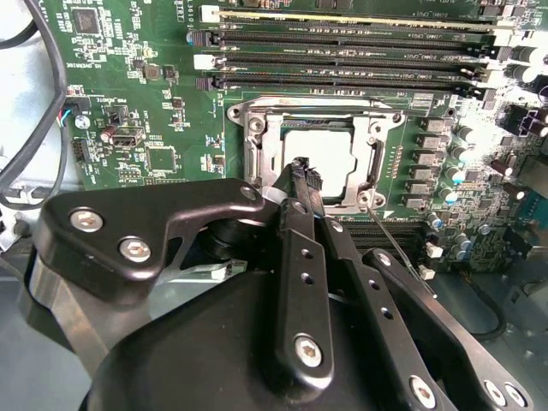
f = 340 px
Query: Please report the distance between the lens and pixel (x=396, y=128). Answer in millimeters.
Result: Around 201 millimeters.
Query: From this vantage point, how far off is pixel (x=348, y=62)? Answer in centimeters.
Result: Around 17.9 centimeters.
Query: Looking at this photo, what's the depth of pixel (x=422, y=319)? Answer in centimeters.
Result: Around 9.7 centimeters.
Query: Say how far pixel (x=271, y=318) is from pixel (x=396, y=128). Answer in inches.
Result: Around 6.4 inches.
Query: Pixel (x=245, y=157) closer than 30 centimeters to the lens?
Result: Yep.
